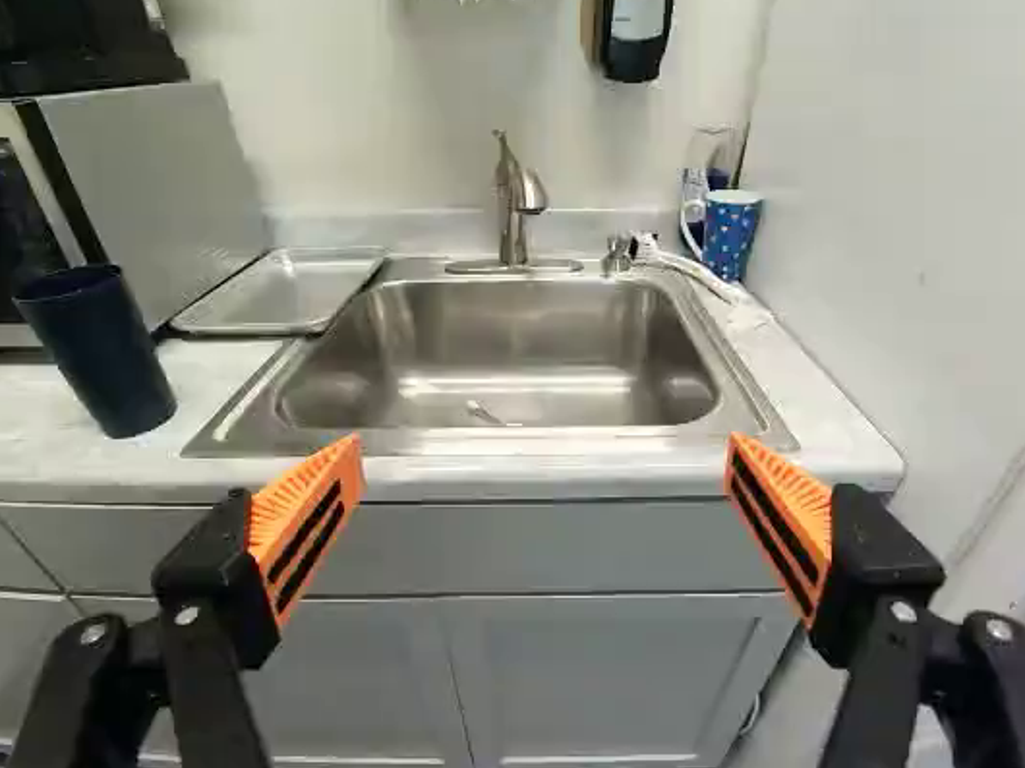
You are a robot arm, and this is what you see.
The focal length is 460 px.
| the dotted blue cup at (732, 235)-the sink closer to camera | the dotted blue cup |
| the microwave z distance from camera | 60.5 centimeters |
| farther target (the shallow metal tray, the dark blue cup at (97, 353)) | the shallow metal tray |
